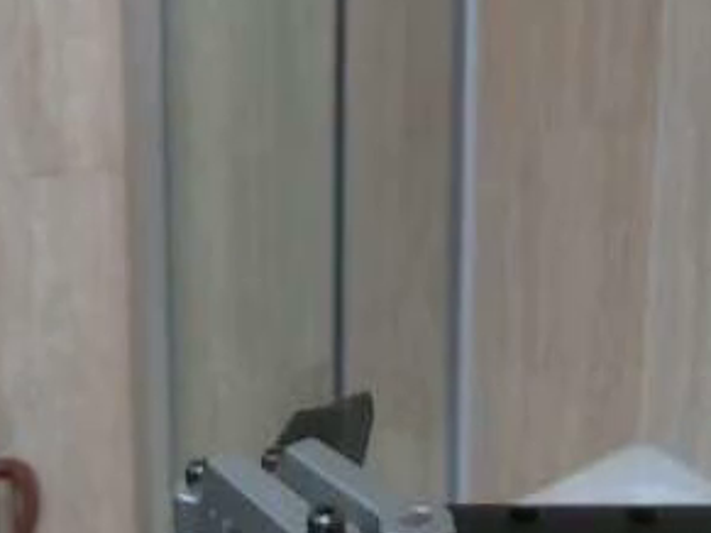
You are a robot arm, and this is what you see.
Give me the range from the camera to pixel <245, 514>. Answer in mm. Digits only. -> 155
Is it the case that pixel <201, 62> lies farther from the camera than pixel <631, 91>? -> nope
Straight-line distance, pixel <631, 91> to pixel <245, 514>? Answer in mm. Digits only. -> 1169
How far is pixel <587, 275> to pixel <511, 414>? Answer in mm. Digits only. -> 202
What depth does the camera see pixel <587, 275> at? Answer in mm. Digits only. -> 1219
